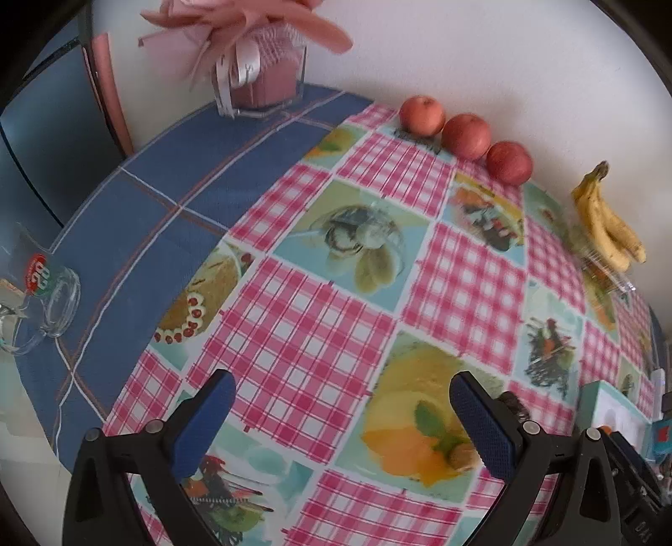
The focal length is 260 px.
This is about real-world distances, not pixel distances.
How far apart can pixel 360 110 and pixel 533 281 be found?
36.6cm

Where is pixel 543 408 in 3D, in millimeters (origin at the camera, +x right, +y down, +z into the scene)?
(201, 111, 178)

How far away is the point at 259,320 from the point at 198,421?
12.3 cm

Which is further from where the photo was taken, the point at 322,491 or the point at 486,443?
the point at 322,491

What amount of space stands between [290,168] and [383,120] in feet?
0.665

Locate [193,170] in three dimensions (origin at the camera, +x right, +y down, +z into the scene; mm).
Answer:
(-182, -155, 255)

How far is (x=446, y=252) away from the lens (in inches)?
9.28

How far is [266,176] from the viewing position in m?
0.255

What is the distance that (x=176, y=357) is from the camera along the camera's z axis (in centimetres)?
16.8

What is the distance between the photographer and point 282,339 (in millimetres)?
185

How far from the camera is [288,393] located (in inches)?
6.67

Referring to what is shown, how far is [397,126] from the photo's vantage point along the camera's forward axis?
1.099 ft

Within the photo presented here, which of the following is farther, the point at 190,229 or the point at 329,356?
the point at 190,229

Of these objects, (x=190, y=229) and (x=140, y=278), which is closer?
(x=140, y=278)

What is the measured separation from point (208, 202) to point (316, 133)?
0.176m

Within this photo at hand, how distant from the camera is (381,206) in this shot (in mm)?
250

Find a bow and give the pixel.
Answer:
(247,61)

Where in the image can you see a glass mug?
(42, 294)

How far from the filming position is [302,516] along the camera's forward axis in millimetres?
130
